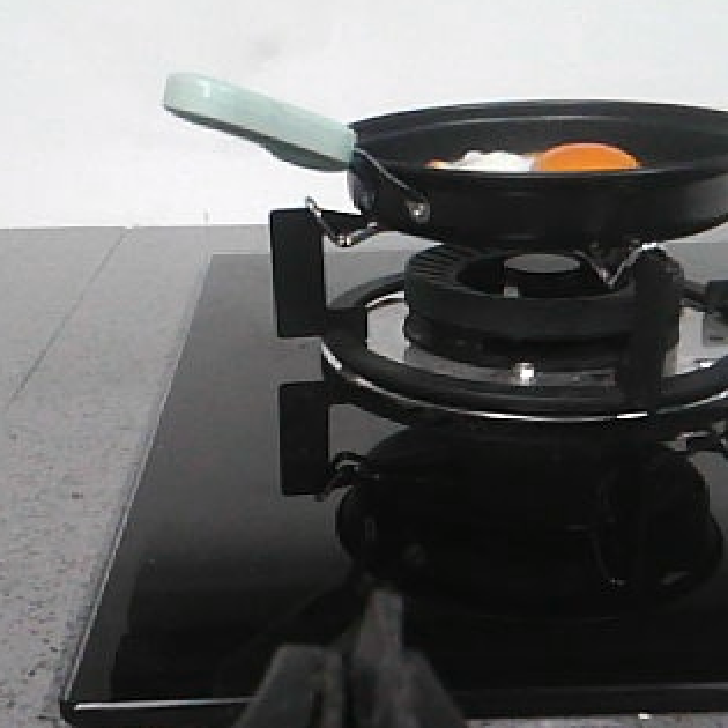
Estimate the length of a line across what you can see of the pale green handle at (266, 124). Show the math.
True size ≈ 6.3 cm
Opposite edges: (164, 88), (349, 154)
Size in pixels = √((349 − 164)² + (154 − 88)²) = 196 px
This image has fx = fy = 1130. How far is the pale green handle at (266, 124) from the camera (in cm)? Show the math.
Distance from the camera = focal length × true size / size in pixels = 1130 × 6.3 / 196 = 36.3 cm
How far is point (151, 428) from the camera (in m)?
0.408
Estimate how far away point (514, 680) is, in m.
0.256
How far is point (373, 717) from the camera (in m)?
0.105
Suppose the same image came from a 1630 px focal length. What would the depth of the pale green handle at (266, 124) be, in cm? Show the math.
Distance from the camera = focal length × true size / size in pixels = 1630 × 6.3 / 196 = 52.4 cm
